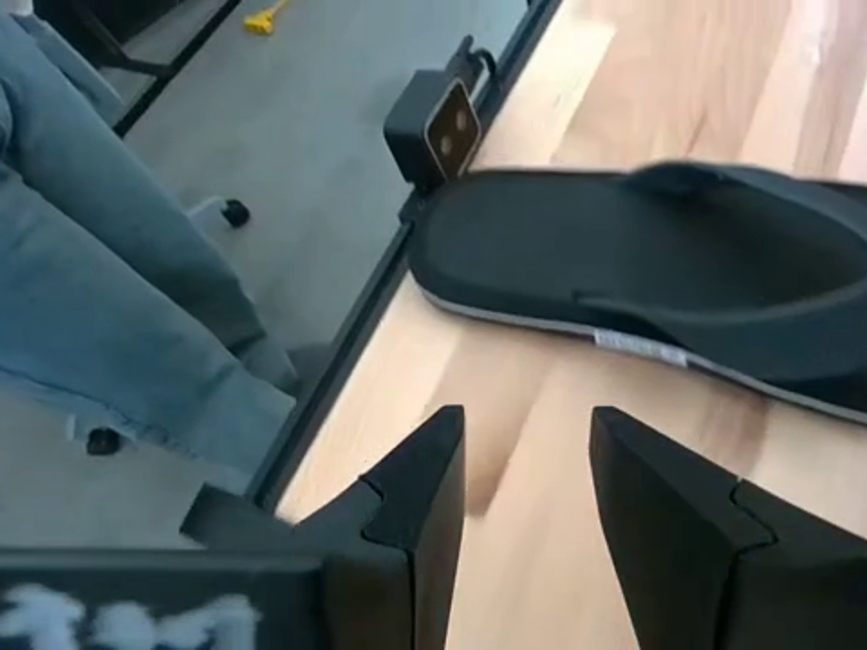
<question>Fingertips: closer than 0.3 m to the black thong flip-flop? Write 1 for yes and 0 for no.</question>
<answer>1</answer>
